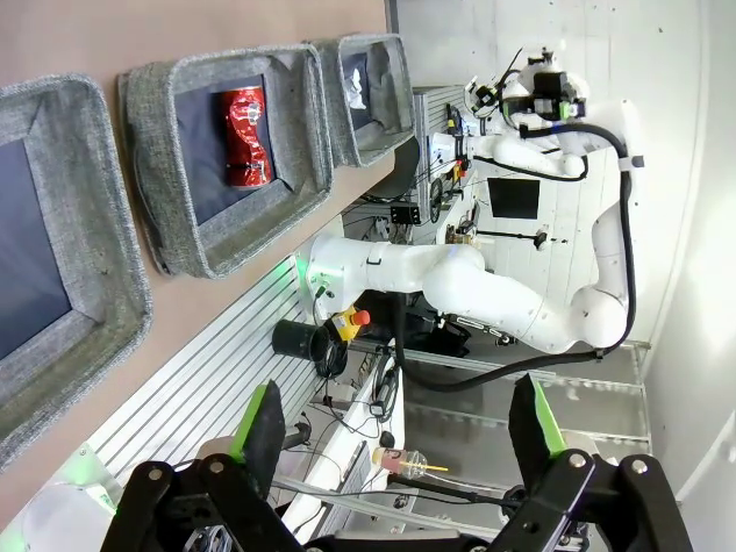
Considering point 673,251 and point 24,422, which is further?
point 673,251

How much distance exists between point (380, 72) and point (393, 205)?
1.227m

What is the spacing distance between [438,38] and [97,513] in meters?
3.604

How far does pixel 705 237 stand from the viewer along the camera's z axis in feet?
8.286

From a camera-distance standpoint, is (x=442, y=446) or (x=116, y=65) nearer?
(x=116, y=65)

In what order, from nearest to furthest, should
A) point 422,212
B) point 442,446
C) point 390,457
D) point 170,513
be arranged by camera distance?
1. point 170,513
2. point 390,457
3. point 422,212
4. point 442,446

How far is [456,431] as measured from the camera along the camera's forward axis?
10.310ft

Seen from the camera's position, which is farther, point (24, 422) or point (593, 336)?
point (593, 336)

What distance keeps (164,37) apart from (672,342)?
394.1cm

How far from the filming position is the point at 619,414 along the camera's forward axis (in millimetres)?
3008

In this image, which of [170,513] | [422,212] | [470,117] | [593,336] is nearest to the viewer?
[170,513]

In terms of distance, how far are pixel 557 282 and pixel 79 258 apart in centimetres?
398.1

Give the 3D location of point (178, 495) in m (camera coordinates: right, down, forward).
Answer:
(-0.047, 0.054, 0.087)

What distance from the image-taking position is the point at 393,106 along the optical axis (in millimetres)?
852

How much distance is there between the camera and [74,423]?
327 mm

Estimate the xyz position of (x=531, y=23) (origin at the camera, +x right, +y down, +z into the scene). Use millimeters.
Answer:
(1263, -1964, 2695)

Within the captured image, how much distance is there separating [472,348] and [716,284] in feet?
7.724

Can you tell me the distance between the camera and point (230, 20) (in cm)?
44.8

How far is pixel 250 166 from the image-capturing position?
48.1cm

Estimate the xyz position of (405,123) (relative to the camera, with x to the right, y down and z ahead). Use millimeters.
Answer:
(80, -330, 871)

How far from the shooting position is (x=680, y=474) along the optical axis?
2.158 metres

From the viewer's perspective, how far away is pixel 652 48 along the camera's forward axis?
235.0 cm

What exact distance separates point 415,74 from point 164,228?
11.204 ft
